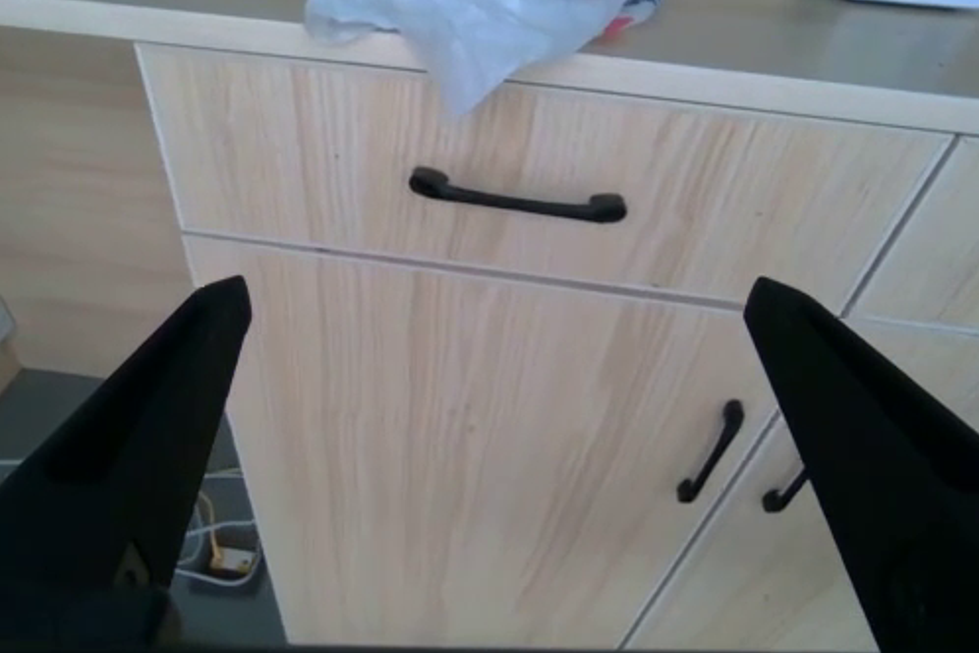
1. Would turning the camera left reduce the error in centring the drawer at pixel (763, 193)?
No
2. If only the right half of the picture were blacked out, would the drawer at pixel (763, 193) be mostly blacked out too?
Yes
